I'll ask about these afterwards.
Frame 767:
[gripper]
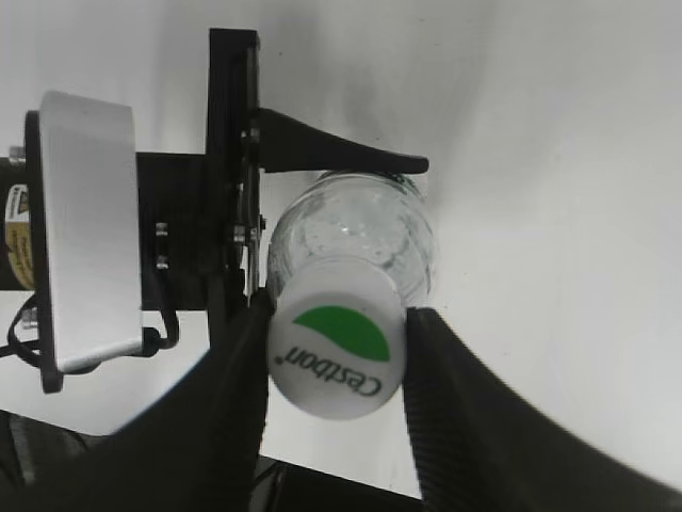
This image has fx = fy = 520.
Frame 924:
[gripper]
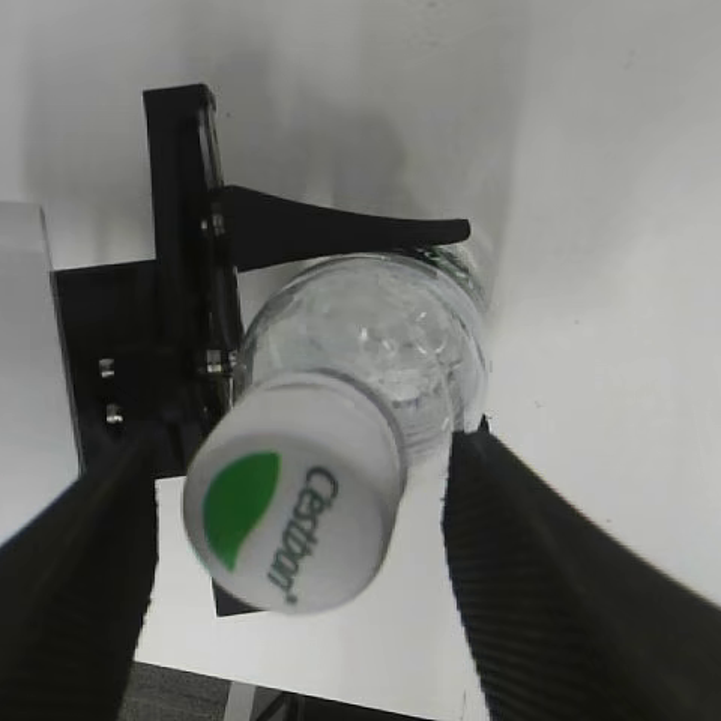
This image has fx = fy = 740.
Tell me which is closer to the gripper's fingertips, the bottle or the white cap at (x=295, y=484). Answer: white cap
